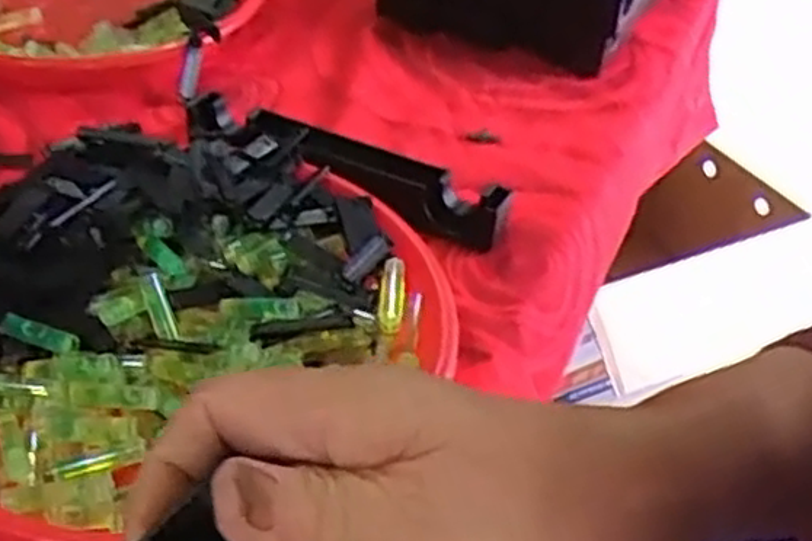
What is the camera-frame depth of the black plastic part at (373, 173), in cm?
53.2
